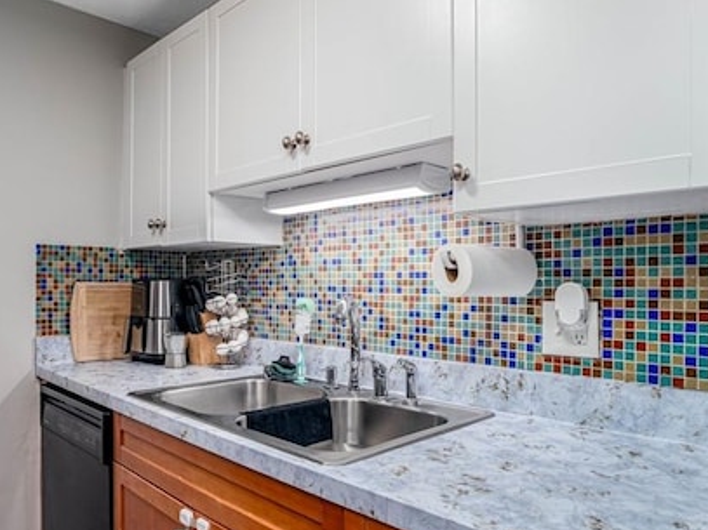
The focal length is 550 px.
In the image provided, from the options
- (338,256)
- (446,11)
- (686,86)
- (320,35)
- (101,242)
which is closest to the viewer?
(686,86)

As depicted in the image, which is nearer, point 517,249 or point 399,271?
point 517,249

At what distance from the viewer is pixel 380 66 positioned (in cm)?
133

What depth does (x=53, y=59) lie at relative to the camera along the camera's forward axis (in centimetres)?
218

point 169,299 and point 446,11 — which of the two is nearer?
point 446,11

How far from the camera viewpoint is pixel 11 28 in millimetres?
2079

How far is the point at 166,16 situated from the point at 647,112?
206 centimetres

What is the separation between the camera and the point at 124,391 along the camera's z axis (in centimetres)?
160

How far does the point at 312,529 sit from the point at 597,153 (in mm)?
829

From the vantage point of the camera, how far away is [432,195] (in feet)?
5.24

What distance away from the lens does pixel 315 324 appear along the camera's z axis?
194 cm

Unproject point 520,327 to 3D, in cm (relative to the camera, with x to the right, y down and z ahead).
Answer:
(42, 16, 141)

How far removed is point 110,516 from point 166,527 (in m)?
0.35

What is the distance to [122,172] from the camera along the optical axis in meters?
2.36

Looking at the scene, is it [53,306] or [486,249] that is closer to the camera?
[486,249]

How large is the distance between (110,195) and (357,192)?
4.46 feet

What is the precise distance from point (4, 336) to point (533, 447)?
1.92m

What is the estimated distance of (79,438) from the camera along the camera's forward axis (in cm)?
175

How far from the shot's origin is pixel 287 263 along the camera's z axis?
2.08 metres

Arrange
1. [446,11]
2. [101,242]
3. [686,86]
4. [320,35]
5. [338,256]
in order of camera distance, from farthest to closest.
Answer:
[101,242]
[338,256]
[320,35]
[446,11]
[686,86]

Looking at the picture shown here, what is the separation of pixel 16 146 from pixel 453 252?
1810 millimetres

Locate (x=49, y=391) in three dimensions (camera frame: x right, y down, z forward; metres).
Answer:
(-1.16, 0.48, 2.00)

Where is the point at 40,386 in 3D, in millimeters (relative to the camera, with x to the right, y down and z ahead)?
(-1245, 484, 2090)
